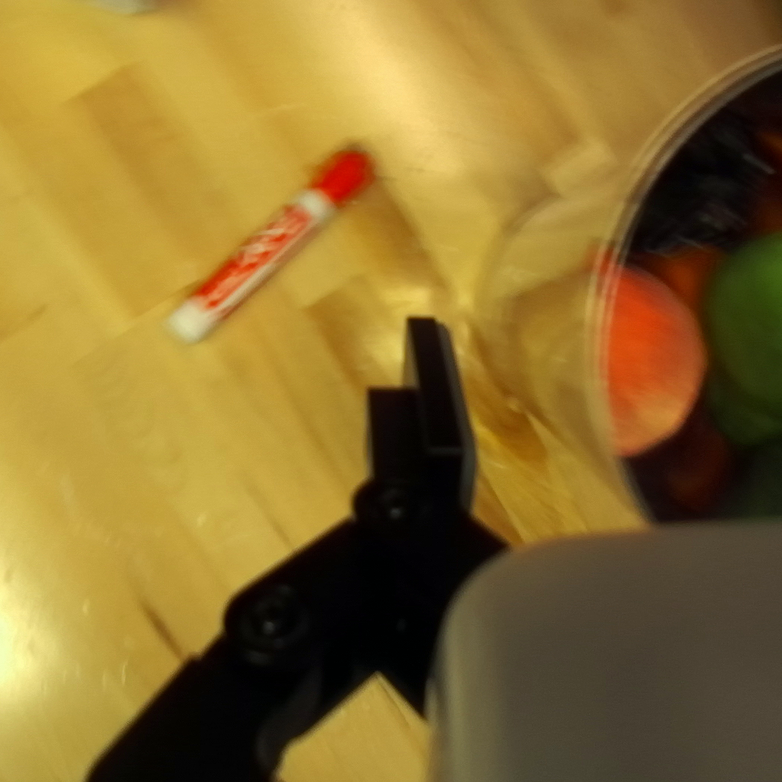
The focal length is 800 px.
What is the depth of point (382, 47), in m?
0.378
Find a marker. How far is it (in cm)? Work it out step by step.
Location: (345, 175)
Opposite edges: (177, 335), (366, 154)
Size in the image = sqrt((366 - 177)^2 + (335 - 154)^2) = 262 px
Physical size ≈ 12.0 cm
Distance from the camera = focal length * physical size / size in the image = 800 * 12.0 / 262 = 36.6 cm
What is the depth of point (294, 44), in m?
0.371
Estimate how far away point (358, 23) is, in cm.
37.4
